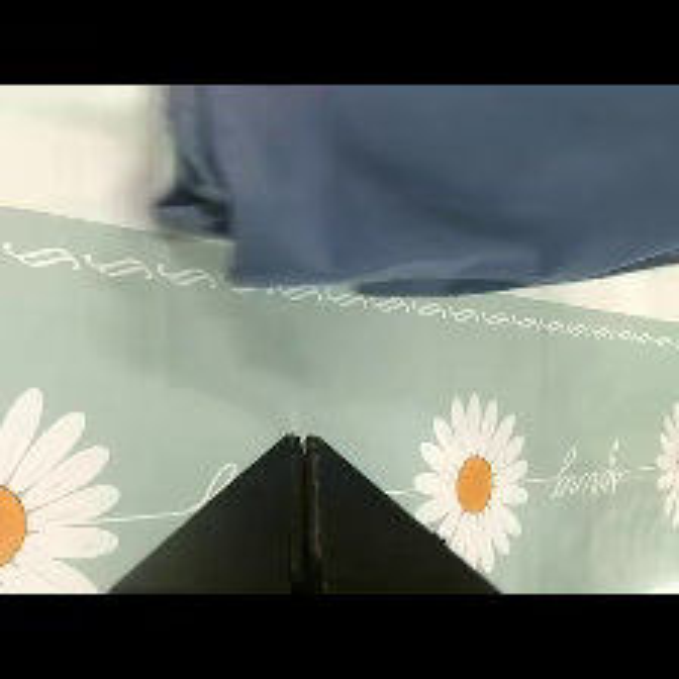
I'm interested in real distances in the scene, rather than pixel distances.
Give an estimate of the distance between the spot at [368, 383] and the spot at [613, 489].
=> 30 centimetres
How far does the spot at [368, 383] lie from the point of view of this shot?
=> 43 centimetres
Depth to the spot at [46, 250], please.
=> 31 centimetres
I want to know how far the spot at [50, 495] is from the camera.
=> 31 centimetres
